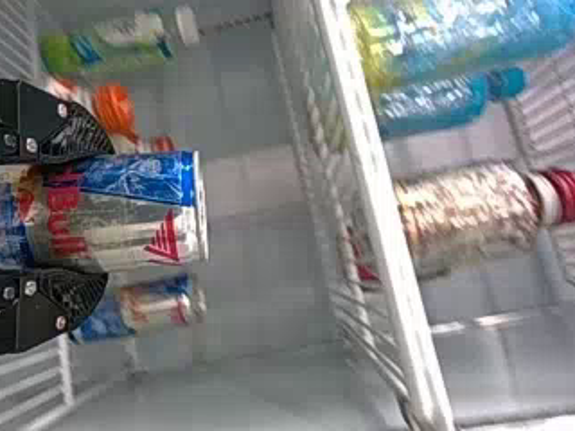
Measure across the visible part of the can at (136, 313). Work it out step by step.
True size: about 4.7 cm
Edges: (131, 286), (140, 333)
Size in the image = sqrt((140 - 131)^2 + (333 - 286)^2) = 48 px
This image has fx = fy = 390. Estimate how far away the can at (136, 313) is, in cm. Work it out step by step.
Distance from the camera = focal length * true size / size in the image = 390 * 4.7 / 48 = 38.2 cm
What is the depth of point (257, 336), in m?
0.519
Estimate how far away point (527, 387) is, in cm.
24.1
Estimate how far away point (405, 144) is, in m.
0.522
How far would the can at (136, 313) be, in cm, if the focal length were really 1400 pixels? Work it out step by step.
Distance from the camera = focal length * true size / size in the image = 1400 * 4.7 / 48 = 137.1 cm
